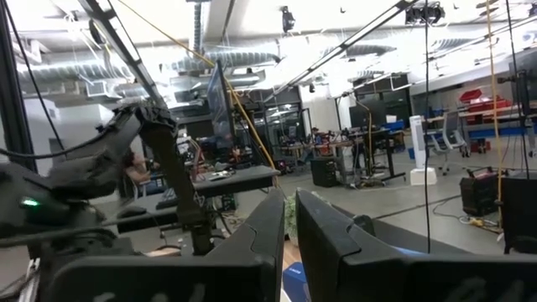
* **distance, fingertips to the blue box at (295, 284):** 397 millimeters
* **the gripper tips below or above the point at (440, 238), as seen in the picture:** above
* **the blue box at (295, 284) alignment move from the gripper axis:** right: 36 millimeters, down: 309 millimeters
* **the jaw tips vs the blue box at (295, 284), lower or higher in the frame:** higher
